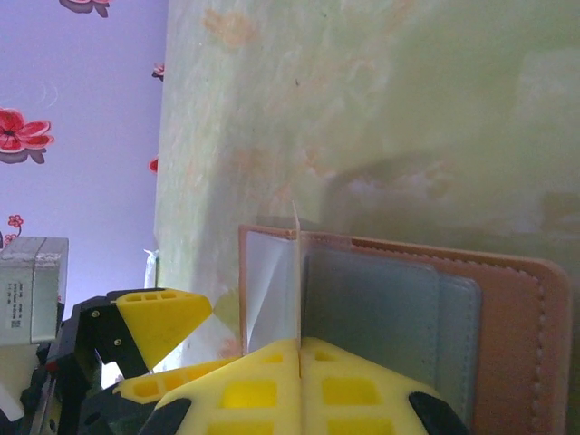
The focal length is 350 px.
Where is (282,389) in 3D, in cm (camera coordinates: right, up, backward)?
(-0.2, -3.3, -6.7)

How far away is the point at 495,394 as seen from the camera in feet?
0.225

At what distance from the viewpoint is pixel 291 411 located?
59 mm

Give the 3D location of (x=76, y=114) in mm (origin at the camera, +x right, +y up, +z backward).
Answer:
(-371, 178, -601)

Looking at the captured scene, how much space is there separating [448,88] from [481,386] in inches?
2.77

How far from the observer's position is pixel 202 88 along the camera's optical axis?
332mm

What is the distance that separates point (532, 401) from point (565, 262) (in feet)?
0.086

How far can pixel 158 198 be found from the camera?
55.8cm

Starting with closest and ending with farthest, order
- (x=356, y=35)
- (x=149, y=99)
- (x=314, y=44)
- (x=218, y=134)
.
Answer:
(x=356, y=35)
(x=314, y=44)
(x=218, y=134)
(x=149, y=99)

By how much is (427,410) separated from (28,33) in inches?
29.67

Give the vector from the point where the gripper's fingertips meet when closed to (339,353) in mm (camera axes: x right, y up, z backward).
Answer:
(9, 5, 12)

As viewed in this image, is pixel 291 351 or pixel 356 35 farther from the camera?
pixel 356 35

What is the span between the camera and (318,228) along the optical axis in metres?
0.141

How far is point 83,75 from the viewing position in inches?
23.74

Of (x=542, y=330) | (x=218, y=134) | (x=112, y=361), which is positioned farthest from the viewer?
(x=218, y=134)

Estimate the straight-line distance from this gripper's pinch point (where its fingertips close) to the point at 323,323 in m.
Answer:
0.029

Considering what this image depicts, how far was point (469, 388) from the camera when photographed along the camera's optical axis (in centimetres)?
7.3

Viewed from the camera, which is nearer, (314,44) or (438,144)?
(438,144)

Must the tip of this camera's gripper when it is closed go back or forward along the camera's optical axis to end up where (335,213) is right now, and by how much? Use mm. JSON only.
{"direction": "forward", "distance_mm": 39}

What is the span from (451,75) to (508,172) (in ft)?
0.100

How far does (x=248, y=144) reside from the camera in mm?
216

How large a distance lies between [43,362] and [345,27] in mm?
219

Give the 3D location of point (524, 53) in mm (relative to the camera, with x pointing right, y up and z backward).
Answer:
(49, 35, -74)

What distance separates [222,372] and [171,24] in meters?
0.595

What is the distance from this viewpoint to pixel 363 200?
0.386 ft

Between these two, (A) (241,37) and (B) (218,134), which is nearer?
(A) (241,37)

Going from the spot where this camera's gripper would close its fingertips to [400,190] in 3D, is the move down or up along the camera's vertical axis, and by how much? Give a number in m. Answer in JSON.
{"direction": "up", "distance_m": 0.044}
